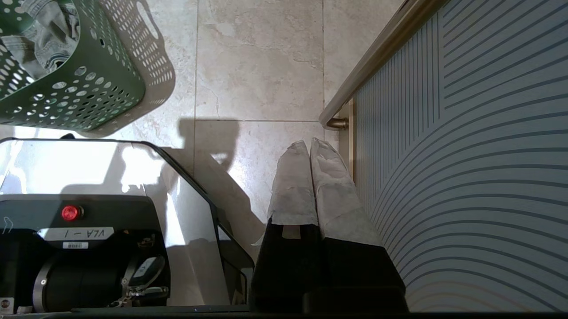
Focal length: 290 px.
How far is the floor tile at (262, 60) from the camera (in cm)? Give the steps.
Actual span: about 32.2 cm
Opposite edges: (197, 60), (322, 60)
Apparent span = 322 - 197 = 125 px
Distance from the camera = focal length * actual span / apparent span = 290 * 32.2 / 125 = 74.7 cm
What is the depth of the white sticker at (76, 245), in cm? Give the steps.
Actual span: about 4.1 cm
Opposite edges: (62, 245), (88, 245)
Apparent span = 88 - 62 = 26 px
Distance from the camera = focal length * actual span / apparent span = 290 * 4.1 / 26 = 45.7 cm
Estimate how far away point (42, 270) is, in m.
0.502
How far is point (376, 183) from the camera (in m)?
0.496
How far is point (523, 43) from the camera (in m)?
0.203
